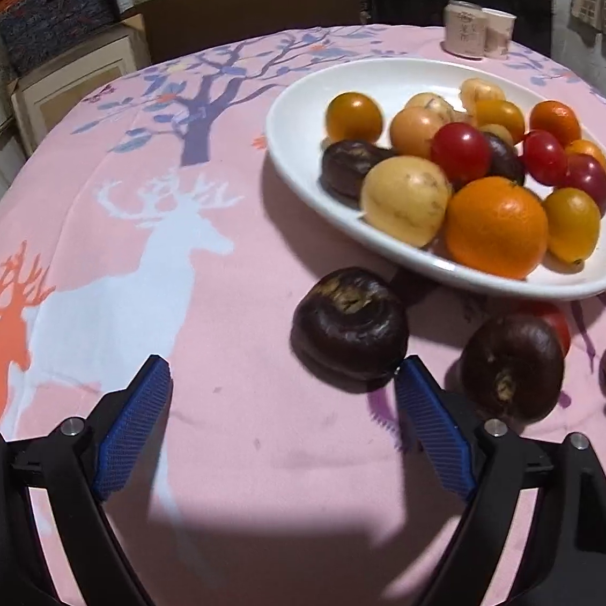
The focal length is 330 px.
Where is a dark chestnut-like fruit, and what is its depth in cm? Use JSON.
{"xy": [350, 325], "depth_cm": 11.1}
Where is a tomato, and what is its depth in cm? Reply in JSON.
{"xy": [544, 158], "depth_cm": 12.5}
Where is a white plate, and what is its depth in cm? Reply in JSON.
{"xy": [297, 115], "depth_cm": 20.1}
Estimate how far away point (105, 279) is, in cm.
15.9
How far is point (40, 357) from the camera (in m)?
0.136
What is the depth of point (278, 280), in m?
0.152
